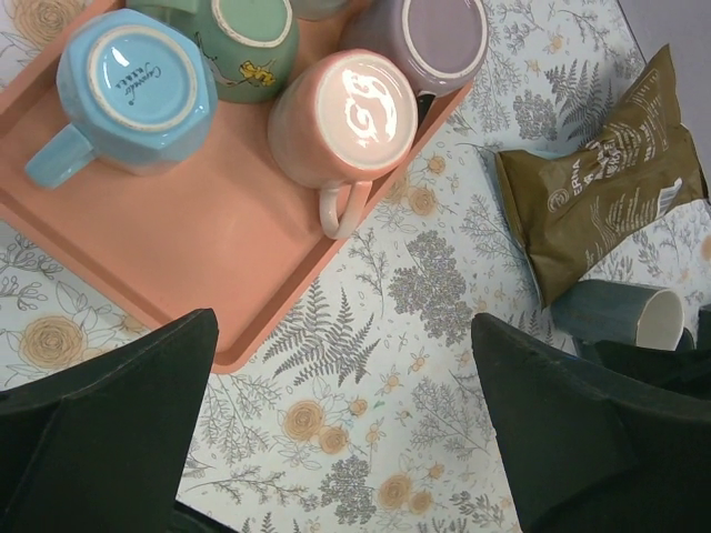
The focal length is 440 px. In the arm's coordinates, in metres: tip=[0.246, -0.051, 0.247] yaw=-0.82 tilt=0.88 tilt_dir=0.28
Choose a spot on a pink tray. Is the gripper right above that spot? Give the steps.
Pink tray: at (218, 233)
Where the gripper would land: (214, 264)
Offset right in the image ≈ 0.004 m
Offset up in the image ≈ 0.023 m
Image right, in the arm's axes = (cos(yaw), sin(yaw)) = (cos(-0.82), sin(-0.82)) = (0.682, -0.731)
Image up, in the arm's axes = (-sin(yaw), cos(yaw)) = (0.731, 0.682)
Move = offset right × image right + offset up × image up = 0.004 × (0.682, -0.731) + 0.023 × (0.731, 0.682) = (0.020, 0.013) m
Goal = tip + move = (0.246, -0.051) + (0.020, 0.013) = (0.266, -0.038) m
Length of the move = √(0.020² + 0.013²) = 0.024 m
Lined up (within 0.02 m)? 0.024 ≥ 0.02, so no
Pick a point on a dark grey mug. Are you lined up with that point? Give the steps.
Dark grey mug: at (638, 315)
Where the gripper would land: (214, 264)
Offset right in the image ≈ 0.382 m
Offset up in the image ≈ -0.058 m
Image right, in the arm's axes = (cos(yaw), sin(yaw)) = (cos(-0.82), sin(-0.82)) = (0.682, -0.731)
Image up, in the arm's axes = (-sin(yaw), cos(yaw)) = (0.731, 0.682)
Move = offset right × image right + offset up × image up = 0.382 × (0.682, -0.731) + (-0.058) × (0.731, 0.682) = (0.218, -0.319) m
Goal = tip + move = (0.246, -0.051) + (0.218, -0.319) = (0.464, -0.370) m
Length of the move = √(0.218² + (-0.319)²) = 0.386 m
Lined up (within 0.02 m)? 0.386 ≥ 0.02, so no
